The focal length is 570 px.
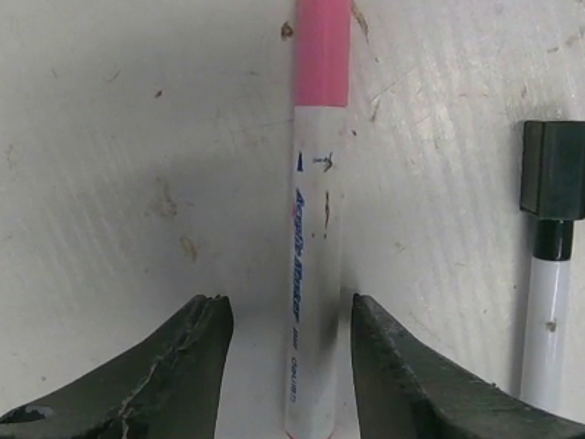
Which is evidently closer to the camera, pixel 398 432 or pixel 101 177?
pixel 398 432

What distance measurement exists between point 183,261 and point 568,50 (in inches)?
4.30

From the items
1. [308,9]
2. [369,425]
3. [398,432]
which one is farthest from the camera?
[308,9]

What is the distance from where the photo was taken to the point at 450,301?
0.493 feet

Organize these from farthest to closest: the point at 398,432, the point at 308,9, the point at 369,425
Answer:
the point at 308,9 > the point at 369,425 > the point at 398,432

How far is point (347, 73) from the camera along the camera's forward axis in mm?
140

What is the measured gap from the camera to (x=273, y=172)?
14.6cm

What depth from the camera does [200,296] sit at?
0.139 m

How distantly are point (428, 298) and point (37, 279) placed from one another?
0.345 ft

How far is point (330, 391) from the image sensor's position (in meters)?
0.152

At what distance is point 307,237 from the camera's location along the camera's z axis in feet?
0.486

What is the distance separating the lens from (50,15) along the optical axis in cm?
14.2

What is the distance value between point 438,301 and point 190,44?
3.58 inches

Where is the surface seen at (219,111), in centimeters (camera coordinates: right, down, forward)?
(-1.8, -2.7, 14.4)

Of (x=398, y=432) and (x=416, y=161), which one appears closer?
(x=398, y=432)

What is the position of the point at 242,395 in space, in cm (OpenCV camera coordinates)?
(-1.4, 4.9, 15.7)

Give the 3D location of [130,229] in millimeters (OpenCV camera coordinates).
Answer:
(-43, 3, 150)

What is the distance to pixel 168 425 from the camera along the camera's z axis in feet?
0.280

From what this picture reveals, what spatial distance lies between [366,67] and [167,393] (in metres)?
0.093

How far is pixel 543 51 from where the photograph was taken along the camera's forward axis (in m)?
0.139

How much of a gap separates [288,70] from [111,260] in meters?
0.068
